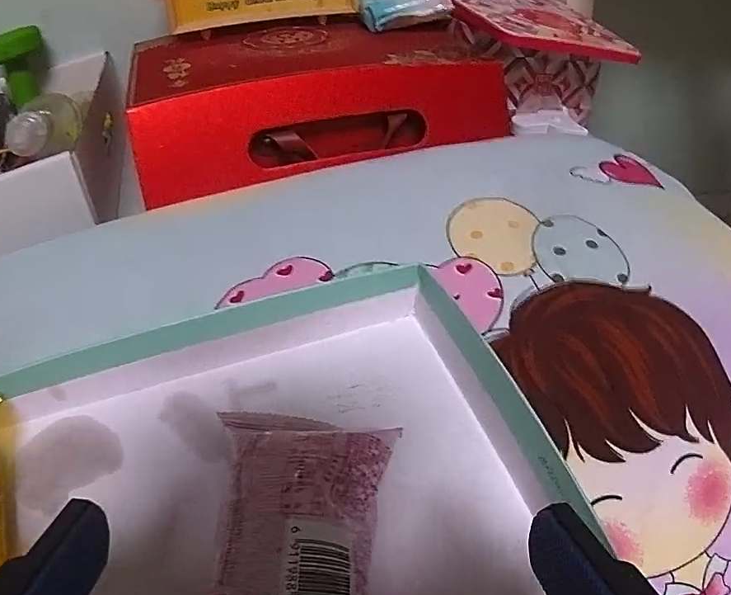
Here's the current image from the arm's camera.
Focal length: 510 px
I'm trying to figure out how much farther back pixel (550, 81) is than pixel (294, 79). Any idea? 15.1 cm
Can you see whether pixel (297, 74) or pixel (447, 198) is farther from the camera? pixel (297, 74)
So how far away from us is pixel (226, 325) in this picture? 20.9 cm
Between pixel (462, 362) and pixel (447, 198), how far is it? 13.3 cm
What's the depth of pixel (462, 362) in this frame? 20.9 cm
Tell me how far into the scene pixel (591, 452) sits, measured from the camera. 18.5 cm
